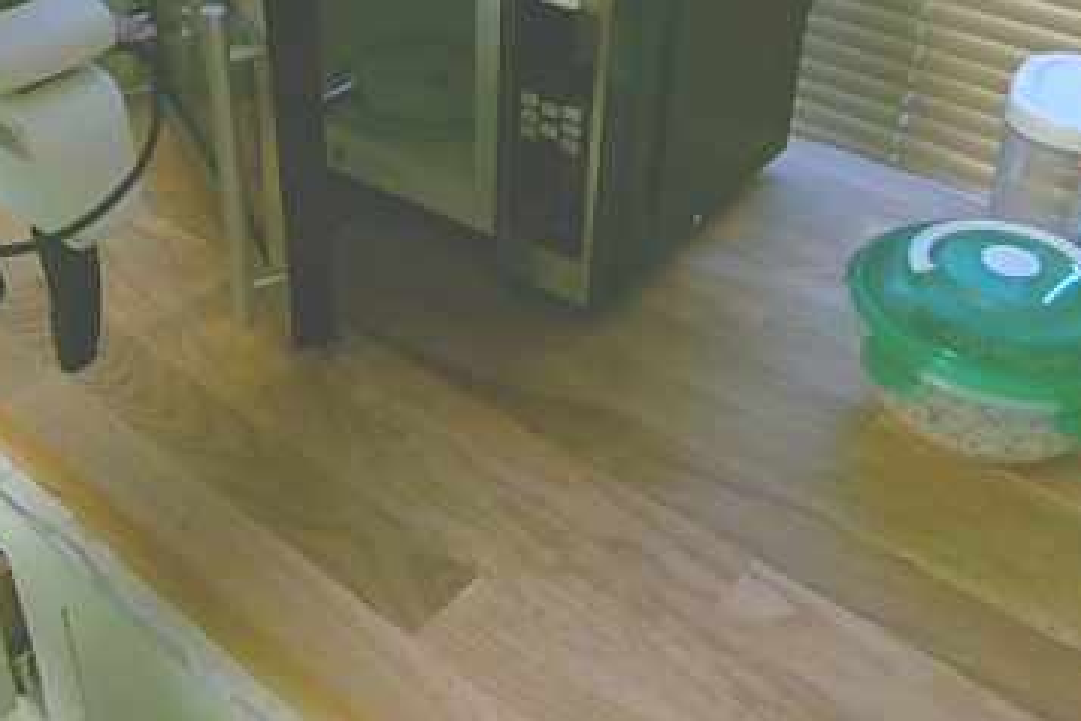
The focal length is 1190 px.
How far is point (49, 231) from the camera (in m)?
0.557
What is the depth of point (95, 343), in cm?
61.6
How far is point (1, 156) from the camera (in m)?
0.542
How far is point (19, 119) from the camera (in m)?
0.500
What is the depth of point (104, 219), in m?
0.529
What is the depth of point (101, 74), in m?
0.522
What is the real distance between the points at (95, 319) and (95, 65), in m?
0.149
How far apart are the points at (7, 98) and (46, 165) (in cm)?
3.2
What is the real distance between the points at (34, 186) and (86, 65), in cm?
6.2
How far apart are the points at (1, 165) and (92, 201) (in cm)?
5.7
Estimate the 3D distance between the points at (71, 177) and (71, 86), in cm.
3.9
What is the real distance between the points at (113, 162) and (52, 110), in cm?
3.7
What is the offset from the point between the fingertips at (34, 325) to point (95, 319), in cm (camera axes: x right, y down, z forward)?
4.3, -0.7, -3.4
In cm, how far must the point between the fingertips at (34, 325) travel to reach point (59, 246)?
10.1
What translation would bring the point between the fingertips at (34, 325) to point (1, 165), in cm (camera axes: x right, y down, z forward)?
1.8, -8.5, -9.6
